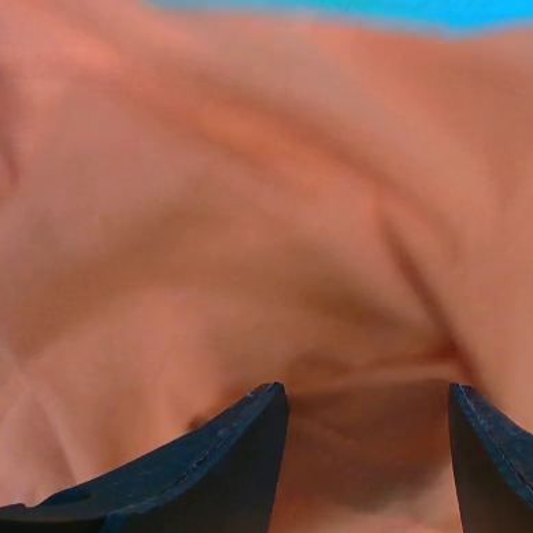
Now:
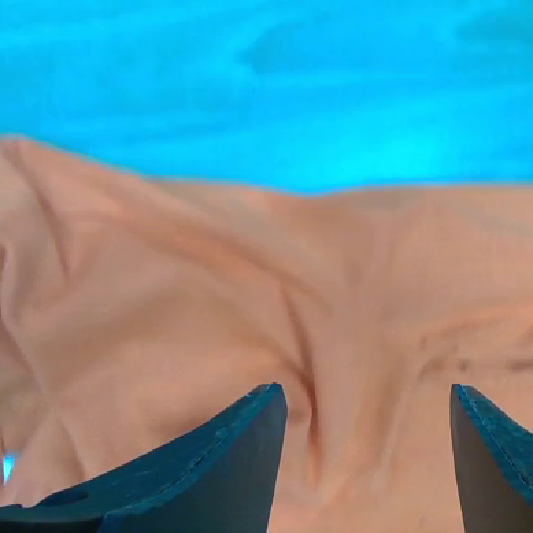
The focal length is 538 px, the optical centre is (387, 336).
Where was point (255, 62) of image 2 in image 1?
out of view
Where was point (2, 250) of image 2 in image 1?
out of view
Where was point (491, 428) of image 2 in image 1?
on the gripper
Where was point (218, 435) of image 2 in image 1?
on the gripper
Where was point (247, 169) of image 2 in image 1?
out of view
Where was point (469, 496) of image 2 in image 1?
on the gripper
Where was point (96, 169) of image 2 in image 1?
out of view
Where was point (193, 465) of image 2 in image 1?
on the gripper
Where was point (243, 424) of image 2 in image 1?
on the gripper
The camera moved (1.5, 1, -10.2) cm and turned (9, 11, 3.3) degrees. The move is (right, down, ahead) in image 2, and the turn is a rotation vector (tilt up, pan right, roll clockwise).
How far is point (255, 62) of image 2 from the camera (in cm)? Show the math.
Match in image 1: out of view, so can't triangulate
Estimated depth: about 24.3 cm
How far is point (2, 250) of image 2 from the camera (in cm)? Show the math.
Match in image 1: out of view, so can't triangulate
Estimated depth: about 22.1 cm
